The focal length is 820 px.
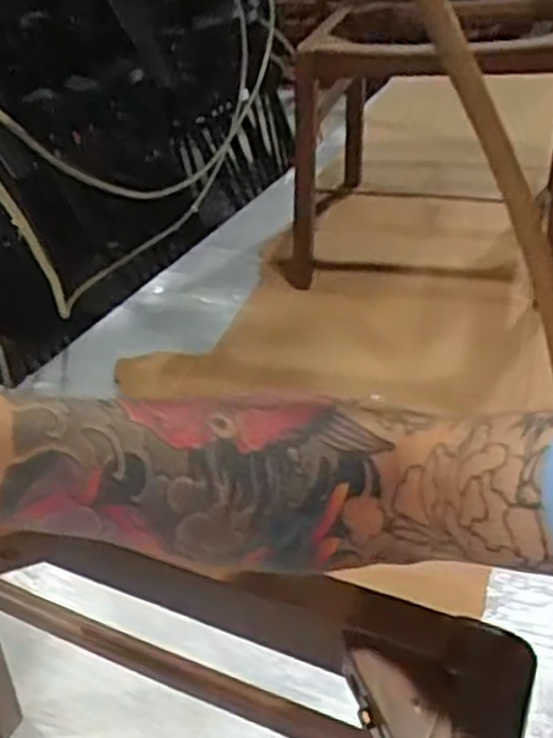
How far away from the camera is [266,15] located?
7.452 feet

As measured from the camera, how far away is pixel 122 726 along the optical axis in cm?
80.0

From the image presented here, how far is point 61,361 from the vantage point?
1375 millimetres

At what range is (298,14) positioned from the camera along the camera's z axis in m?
2.747

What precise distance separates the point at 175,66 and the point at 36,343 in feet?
3.564

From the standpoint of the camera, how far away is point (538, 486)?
1.046 feet

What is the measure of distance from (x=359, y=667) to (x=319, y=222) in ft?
4.785

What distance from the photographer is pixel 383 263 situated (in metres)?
1.642

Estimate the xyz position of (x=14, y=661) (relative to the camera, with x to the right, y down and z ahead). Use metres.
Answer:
(-0.289, 0.324, 0.853)

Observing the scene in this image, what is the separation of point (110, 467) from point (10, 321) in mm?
1662

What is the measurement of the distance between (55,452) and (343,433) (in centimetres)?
13.1

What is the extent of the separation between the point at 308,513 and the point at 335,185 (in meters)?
1.688

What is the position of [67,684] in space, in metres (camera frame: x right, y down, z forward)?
(-0.224, 0.340, 0.836)

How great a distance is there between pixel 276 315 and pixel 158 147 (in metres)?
1.403

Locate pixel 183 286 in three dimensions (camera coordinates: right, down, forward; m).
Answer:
(-0.189, -0.162, 1.629)

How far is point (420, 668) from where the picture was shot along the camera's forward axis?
40.2 centimetres

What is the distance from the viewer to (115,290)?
2.012 metres

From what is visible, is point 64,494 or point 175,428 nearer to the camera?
point 64,494

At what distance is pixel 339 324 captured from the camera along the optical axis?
1524 mm
